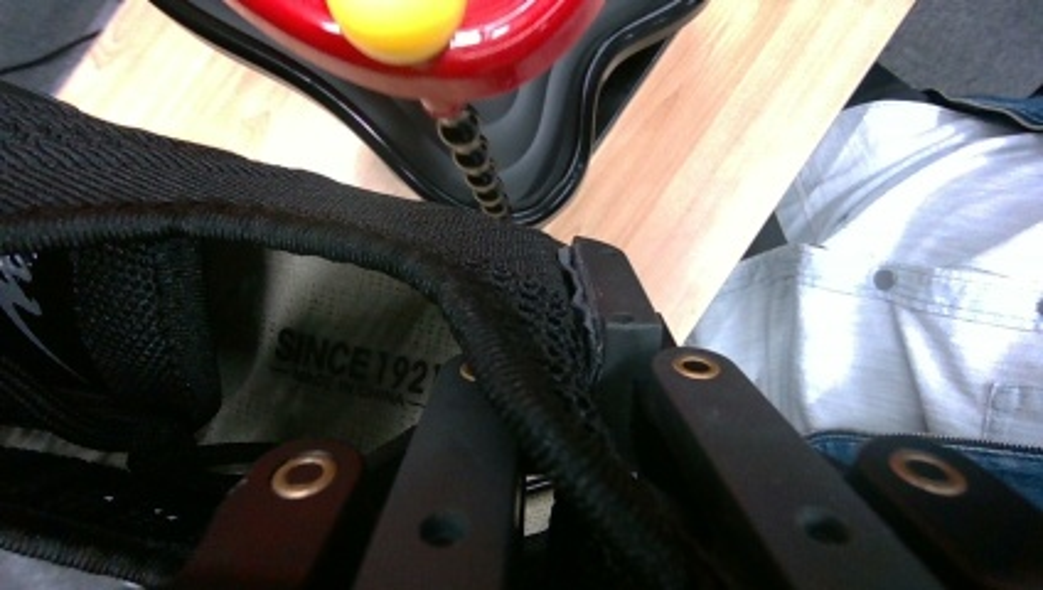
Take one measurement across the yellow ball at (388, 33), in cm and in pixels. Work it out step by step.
True span ≈ 2.3 cm
Edge pixels: (343, 33), (453, 33)
Span in the image = 453 − 343 = 110 px
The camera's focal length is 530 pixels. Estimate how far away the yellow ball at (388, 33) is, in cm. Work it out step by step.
Depth = focal length × true span / span in the image = 530 × 2.3 / 110 = 11.1 cm
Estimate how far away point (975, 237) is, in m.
0.391
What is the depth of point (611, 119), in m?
0.439
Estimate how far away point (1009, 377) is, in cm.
35.4
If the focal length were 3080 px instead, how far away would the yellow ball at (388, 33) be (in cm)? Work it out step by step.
Depth = focal length × true span / span in the image = 3080 × 2.3 / 110 = 64.4 cm
